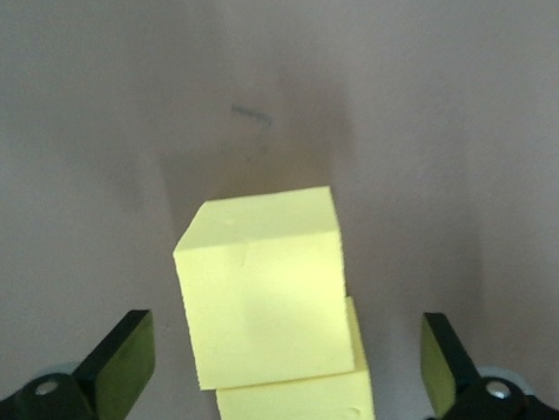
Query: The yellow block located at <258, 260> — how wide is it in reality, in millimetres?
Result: 60 millimetres
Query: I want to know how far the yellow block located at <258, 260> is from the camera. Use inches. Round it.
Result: 7 inches
